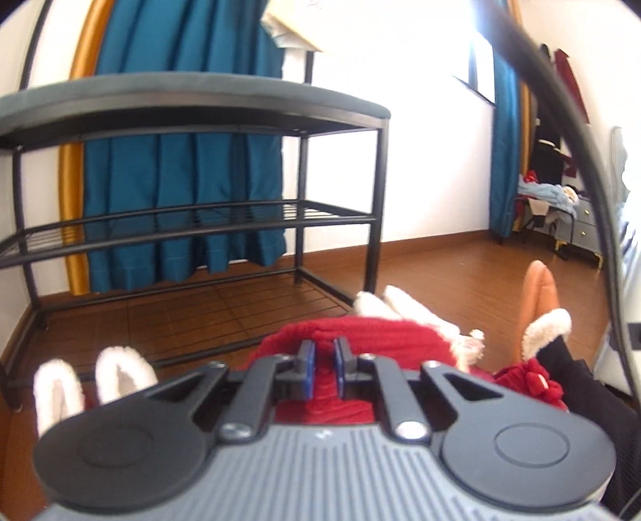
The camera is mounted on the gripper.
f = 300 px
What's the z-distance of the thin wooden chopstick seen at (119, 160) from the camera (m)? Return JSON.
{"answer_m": null}
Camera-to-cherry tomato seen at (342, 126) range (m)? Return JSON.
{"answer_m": null}
Say how far the point at (143, 342) is from the point at (183, 39). Measure in m. Return JSON.
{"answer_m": 0.68}
